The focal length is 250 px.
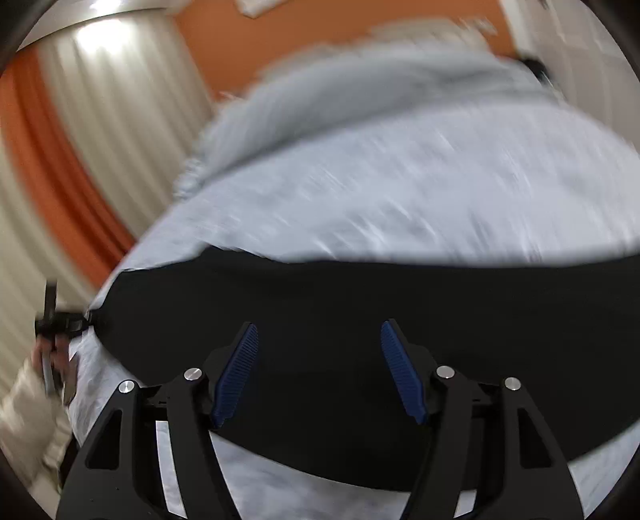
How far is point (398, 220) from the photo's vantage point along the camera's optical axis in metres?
0.289

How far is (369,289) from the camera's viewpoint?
8.65 inches

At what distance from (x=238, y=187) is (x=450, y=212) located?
628 millimetres

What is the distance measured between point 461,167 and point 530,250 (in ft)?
0.705

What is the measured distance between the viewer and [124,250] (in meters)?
1.195

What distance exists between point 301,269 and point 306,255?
41 millimetres

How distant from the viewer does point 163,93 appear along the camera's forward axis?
4.484 ft

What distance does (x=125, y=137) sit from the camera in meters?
1.152

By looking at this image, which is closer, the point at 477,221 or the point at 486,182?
the point at 477,221

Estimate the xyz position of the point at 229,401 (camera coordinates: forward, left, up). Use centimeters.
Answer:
(7.3, 3.1, -5.0)

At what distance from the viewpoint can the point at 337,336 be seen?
0.633 ft

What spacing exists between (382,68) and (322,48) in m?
1.133

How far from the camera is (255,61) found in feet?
5.025

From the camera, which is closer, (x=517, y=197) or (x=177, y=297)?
(x=517, y=197)

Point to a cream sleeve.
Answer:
[28, 412]

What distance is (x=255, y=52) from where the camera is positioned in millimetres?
1464

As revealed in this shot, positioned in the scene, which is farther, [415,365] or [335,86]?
[335,86]

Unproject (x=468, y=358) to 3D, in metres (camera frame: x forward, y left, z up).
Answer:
(0.134, -0.101, -0.066)
